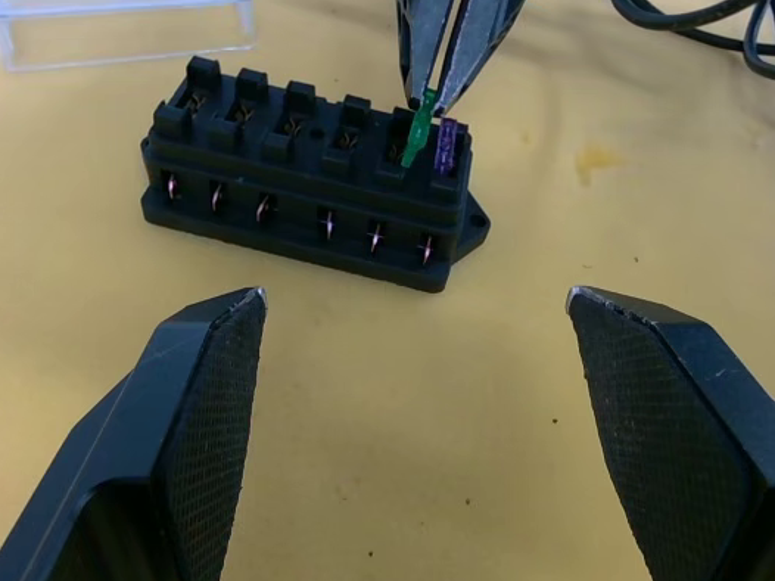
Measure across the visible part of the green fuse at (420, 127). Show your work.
True size: about 2.2 cm
Opposite edges: (409, 167), (432, 89)
Apparent size = sqrt((432 - 409)^2 + (167 - 89)^2) = 81 px
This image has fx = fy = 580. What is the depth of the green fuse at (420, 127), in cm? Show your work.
Depth = focal length * true size / apparent size = 580 * 2.2 / 81 = 15.8 cm
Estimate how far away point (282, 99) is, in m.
0.176
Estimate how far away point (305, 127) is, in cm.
17.2
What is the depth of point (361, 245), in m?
0.172
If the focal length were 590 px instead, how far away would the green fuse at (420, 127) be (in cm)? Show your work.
Depth = focal length * true size / apparent size = 590 * 2.2 / 81 = 16.0 cm
